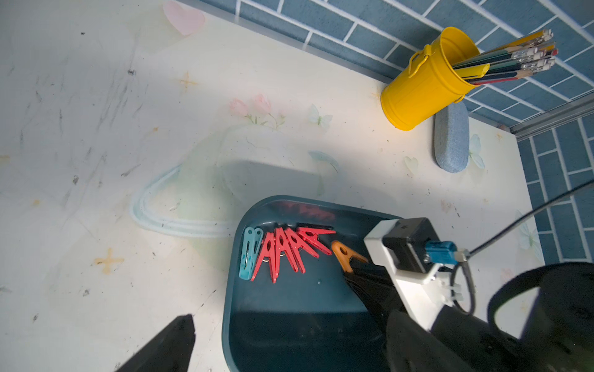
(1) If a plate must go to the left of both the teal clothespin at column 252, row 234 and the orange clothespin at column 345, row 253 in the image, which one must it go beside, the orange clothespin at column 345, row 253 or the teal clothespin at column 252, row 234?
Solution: the teal clothespin
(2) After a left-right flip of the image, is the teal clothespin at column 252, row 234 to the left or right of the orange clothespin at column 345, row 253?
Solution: right
